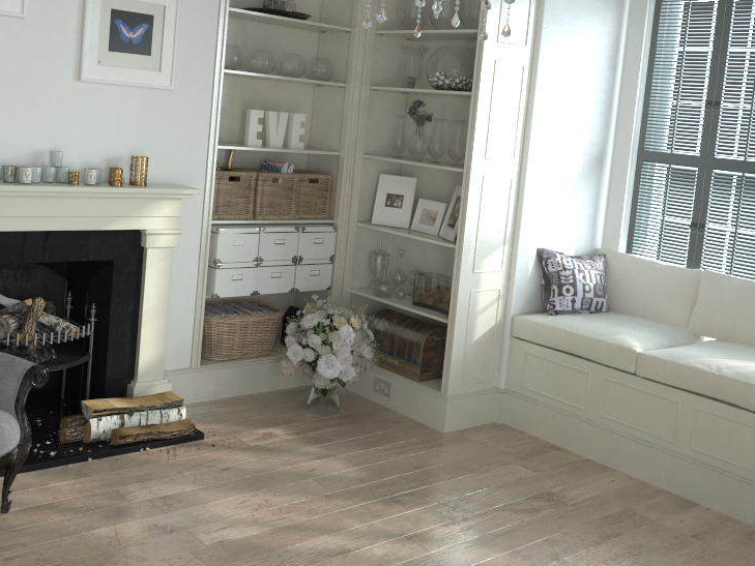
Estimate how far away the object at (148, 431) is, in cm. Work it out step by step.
Endpoints: (110, 438), (195, 427)
Real size ≈ 39.9 cm
Size in the image = √((195 - 110)² + (438 - 427)²) = 86 px
Focal length ≈ 920 px
Distance from the camera = focal length · real size / size in the image = 920 · 39.9 / 86 = 426.8 cm
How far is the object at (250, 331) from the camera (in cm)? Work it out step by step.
Endpoints: (247, 300), (247, 356)
Real size ≈ 32.3 cm
Size in the image = 356 - 300 = 56 px
Distance from the camera = focal length · real size / size in the image = 920 · 32.3 / 56 = 530.6 cm
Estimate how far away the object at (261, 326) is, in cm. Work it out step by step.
Endpoints: (263, 302), (263, 353)
Real size ≈ 30.1 cm
Size in the image = 353 - 302 = 51 px
Distance from the camera = focal length · real size / size in the image = 920 · 30.1 / 51 = 543.0 cm
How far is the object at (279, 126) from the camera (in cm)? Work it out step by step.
Endpoints: (245, 127), (306, 132)
Real size ≈ 35.3 cm
Size in the image = √((306 - 245)² + (132 - 127)²) = 61 px
Distance from the camera = focal length · real size / size in the image = 920 · 35.3 / 61 = 532.4 cm
